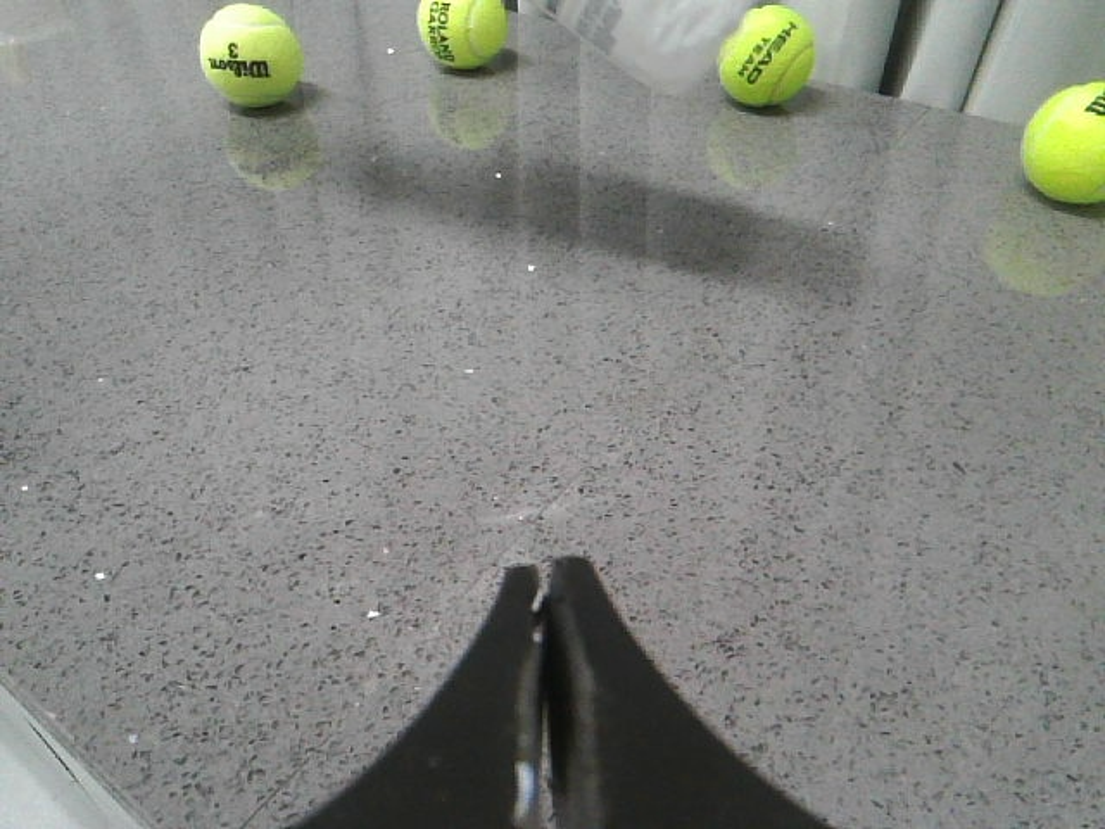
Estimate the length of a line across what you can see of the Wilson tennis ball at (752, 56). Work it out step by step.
Actual span ≈ 6.3 cm
Edge pixels: (719, 56), (814, 56)
Apparent span = 814 − 719 = 95 px
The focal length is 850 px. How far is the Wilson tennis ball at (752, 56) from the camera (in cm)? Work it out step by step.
Depth = focal length × actual span / apparent span = 850 × 6.3 / 95 = 56.4 cm
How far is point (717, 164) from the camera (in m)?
0.547
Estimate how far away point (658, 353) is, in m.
0.401
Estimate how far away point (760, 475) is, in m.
0.341
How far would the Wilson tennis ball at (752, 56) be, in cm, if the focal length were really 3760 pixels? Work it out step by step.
Depth = focal length × actual span / apparent span = 3760 × 6.3 / 95 = 249.3 cm
